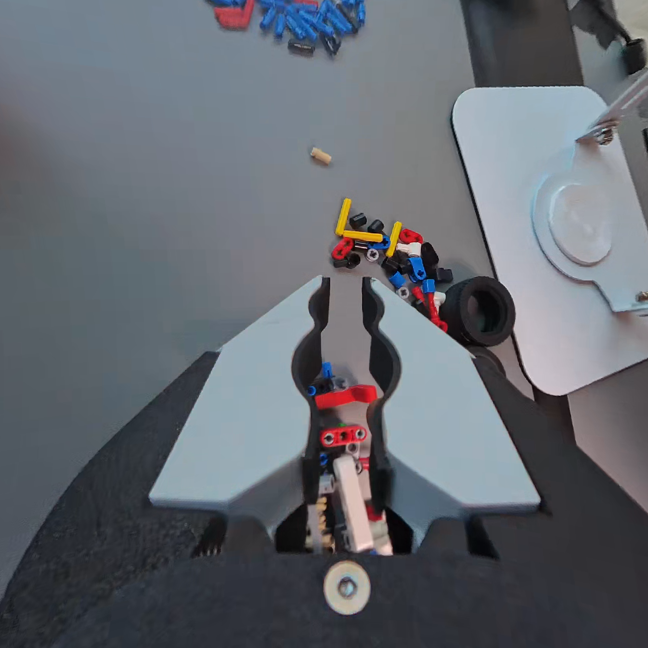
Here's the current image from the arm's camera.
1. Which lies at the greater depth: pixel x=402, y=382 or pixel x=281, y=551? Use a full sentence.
Seen from the camera, of pixel x=402, y=382 and pixel x=281, y=551 the further one is pixel x=281, y=551.
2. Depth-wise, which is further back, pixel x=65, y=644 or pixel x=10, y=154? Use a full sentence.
Out of pixel x=65, y=644 and pixel x=10, y=154, the one further from the camera is pixel x=10, y=154.
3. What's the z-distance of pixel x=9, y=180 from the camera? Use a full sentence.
The z-distance from the camera to pixel x=9, y=180 is 0.188 m.
